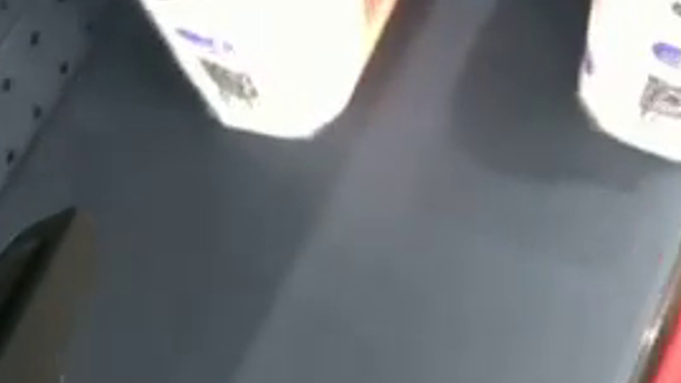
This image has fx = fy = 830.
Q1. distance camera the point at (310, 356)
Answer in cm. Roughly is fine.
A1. 33

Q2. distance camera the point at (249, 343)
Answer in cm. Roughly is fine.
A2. 34

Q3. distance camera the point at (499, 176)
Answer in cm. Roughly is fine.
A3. 35

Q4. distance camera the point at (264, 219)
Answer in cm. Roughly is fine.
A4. 36

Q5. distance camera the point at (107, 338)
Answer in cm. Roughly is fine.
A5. 36

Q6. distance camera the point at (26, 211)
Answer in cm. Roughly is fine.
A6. 38

